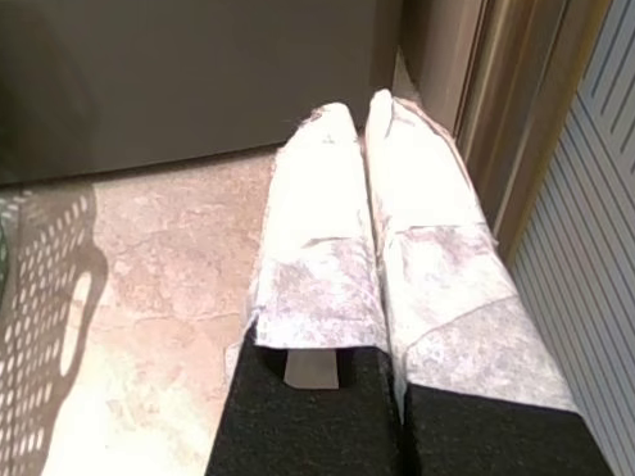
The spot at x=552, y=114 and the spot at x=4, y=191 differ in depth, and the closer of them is the spot at x=552, y=114.
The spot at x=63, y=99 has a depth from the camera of 0.789 metres.
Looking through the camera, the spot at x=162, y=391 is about 0.776 metres away.
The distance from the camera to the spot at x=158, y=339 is 0.808 metres.
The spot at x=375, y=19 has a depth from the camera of 0.798 metres.
